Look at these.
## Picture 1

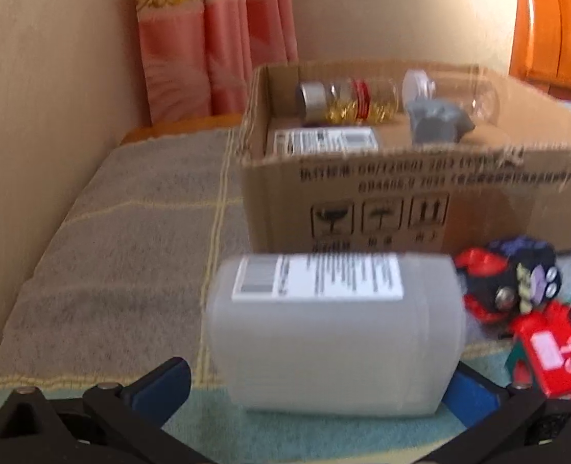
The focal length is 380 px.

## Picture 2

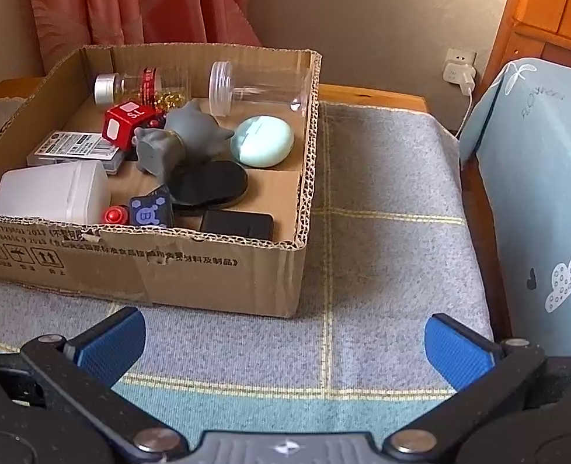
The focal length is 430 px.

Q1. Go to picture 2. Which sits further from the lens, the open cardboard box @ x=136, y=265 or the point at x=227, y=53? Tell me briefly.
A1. The point at x=227, y=53.

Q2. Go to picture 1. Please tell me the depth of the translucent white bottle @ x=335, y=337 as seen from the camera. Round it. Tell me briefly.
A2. 11cm or so.

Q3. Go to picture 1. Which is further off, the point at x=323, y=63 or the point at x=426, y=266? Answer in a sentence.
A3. The point at x=323, y=63, it's more distant.

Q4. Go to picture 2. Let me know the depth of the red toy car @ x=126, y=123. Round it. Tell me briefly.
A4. About 33cm.

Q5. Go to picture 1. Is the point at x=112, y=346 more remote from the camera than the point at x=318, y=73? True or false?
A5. False.

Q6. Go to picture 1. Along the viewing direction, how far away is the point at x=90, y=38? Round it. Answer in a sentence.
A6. I'd estimate 35cm.

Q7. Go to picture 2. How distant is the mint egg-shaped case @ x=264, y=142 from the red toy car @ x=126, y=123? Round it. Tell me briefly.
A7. 11cm or so.

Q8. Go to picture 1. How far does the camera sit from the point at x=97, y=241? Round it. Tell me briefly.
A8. Roughly 25cm from the viewpoint.

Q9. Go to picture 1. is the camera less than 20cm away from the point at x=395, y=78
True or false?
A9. False.

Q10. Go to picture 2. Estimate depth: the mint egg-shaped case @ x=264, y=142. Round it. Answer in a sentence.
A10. The mint egg-shaped case @ x=264, y=142 sits about 35cm away.

